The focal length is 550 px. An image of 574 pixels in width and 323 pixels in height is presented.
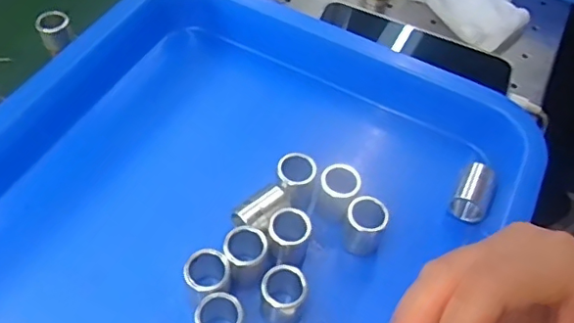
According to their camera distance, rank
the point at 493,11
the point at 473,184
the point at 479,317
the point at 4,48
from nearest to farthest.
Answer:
the point at 479,317 < the point at 473,184 < the point at 4,48 < the point at 493,11

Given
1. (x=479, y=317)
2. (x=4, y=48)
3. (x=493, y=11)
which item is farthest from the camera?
(x=493, y=11)

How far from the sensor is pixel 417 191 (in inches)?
14.06

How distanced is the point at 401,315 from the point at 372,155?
0.570 feet

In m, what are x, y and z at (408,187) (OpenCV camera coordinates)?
(0.080, 0.017, 0.358)

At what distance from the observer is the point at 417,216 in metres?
0.35

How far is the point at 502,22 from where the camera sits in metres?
0.47

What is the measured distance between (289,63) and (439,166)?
0.13 m

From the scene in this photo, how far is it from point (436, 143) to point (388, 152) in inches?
1.45

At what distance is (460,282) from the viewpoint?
0.19 m

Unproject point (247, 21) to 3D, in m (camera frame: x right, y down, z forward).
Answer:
(-0.029, -0.104, 0.406)

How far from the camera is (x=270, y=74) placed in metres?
0.41

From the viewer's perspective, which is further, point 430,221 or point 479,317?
point 430,221

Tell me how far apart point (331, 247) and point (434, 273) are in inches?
4.72

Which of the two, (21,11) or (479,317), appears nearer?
(479,317)

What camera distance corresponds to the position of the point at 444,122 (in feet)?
1.24

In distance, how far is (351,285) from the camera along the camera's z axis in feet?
1.01

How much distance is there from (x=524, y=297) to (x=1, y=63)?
1.282 feet

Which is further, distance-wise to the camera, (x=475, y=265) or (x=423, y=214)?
(x=423, y=214)

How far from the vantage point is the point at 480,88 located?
368mm

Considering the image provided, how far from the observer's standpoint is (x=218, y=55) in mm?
416

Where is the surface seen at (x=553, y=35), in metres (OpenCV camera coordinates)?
(0.237, -0.112, 0.487)

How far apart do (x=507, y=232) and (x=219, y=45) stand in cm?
26.8
